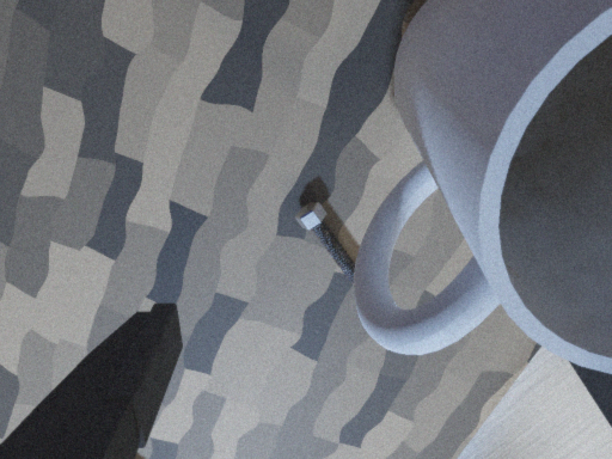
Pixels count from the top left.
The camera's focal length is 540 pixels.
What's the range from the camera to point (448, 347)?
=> The camera is 9.0 inches from point (448, 347).
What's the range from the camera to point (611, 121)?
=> The camera is 6.3 inches from point (611, 121).
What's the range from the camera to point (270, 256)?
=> The camera is 8.4 inches from point (270, 256).
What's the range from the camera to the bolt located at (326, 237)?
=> The camera is 8.0 inches from the bolt located at (326, 237).
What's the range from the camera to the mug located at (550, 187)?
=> The camera is 6.4 inches from the mug located at (550, 187).
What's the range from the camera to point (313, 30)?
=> The camera is 7.0 inches from point (313, 30).
